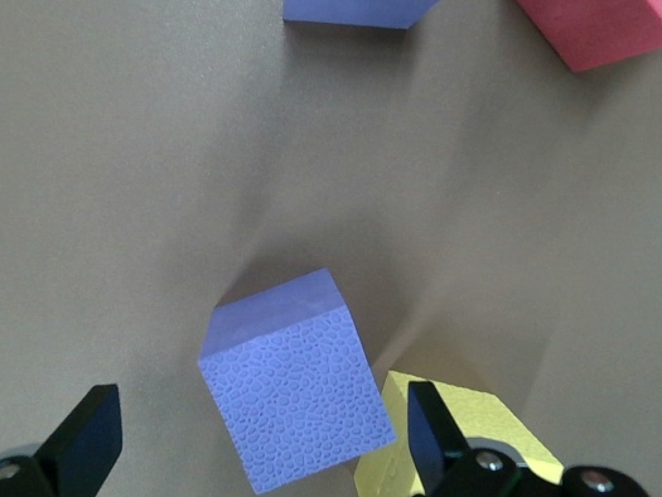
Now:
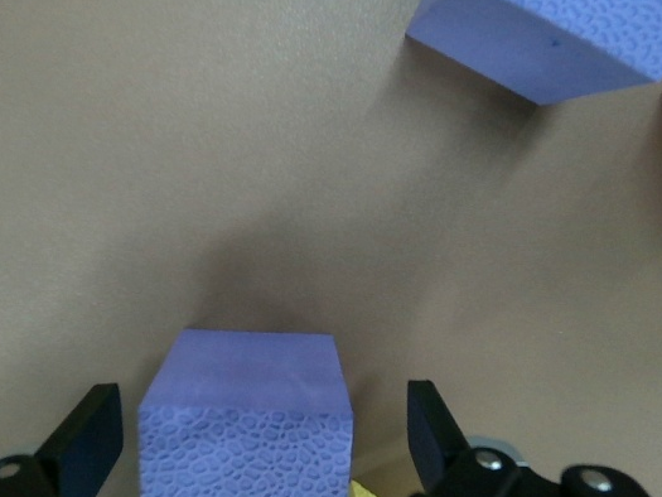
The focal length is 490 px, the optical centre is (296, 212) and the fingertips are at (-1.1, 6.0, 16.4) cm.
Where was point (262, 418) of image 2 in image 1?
[285, 334]
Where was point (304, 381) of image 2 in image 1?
[308, 301]
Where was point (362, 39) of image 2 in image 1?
[252, 37]
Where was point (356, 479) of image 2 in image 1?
[392, 368]
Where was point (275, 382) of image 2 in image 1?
[288, 310]
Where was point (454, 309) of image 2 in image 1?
[410, 208]
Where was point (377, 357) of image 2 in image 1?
[368, 268]
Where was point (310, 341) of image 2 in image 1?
[309, 277]
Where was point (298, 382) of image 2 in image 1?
[304, 304]
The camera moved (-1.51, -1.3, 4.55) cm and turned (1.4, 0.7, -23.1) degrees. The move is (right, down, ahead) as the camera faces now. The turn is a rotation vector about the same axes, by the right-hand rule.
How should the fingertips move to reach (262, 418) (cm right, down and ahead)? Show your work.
In image 1: (285, 334)
Lens distortion: small
Without the rotation = (285, 334) rotated by (-1.4, -0.7, 23.1) degrees = (229, 331)
Shift in y = 331 - 418 = -87 px
Pixels from centre = 331 - 212 = 119 px
Depth = (focal length * move down - pixels from centre * move ahead) / shift = (490 * (-1.3) - 119 * 4.55) / (-87) = (-637 - 541.45) / (-87) = -1178.45 / (-87) = 13.5 cm
Right of the camera = (x - centre x) * depth / focal length = (262 - 296) * 13.5 / 490 = -0.9 cm
Down from the camera = (y - centre y) * depth / focal length = (418 - 212) * 13.5 / 490 = 5.7 cm
From the fingertips = (right, down, depth) - fingertips = (-0.9, 5.7, 13.5) - (-1.1, 6.0, 16.4) = (0.2, -0.3, -2.9) cm
Would the fingertips close on that exact spot? maybe
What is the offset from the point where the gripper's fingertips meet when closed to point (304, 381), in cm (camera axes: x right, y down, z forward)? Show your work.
In image 1: (308, 301)
Lens distortion: small
Without the rotation = (308, 301) rotated by (-1.4, -0.7, 23.1) degrees = (264, 309)
Shift in y = 309 - 381 = -72 px
Pixels from centre = 309 - 212 = 97 px
Depth = (focal length * move down - pixels from centre * move ahead) / shift = (490 * (-1.3) - 97 * 4.55) / (-72) = (-637 - 441.35) / (-72) = -1078.35 / (-72) = 15.0 cm
Right of the camera = (x - centre x) * depth / focal length = (304 - 296) * 15.0 / 490 = 0.2 cm
Down from the camera = (y - centre y) * depth / focal length = (381 - 212) * 15.0 / 490 = 5.2 cm
From the fingertips = (right, down, depth) - fingertips = (0.2, 5.2, 15.0) - (-1.1, 6.0, 16.4) = (1.3, -0.8, -1.4) cm
Would the fingertips close on that exact spot? yes
